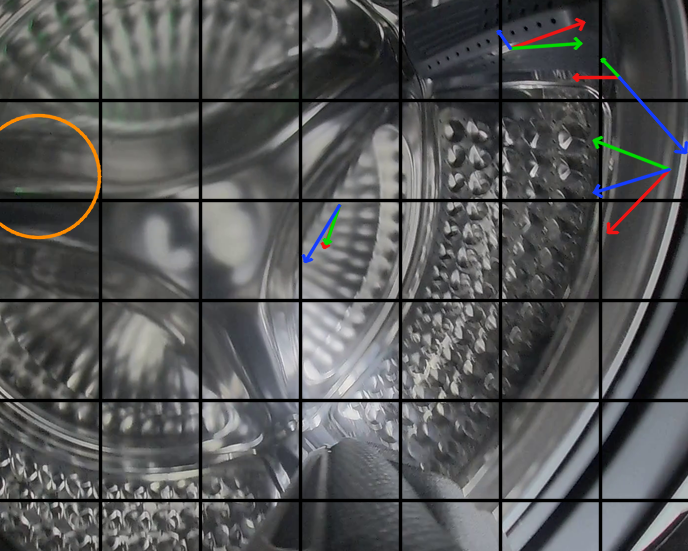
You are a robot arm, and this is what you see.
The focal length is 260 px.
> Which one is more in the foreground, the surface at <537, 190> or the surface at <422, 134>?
The surface at <537, 190>
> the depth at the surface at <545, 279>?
Roughly 20.2 centimetres
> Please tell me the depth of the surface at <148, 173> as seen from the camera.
Roughly 12.4 centimetres
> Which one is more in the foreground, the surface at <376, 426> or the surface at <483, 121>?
The surface at <483, 121>
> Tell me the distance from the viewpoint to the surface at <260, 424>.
Roughly 24.7 centimetres
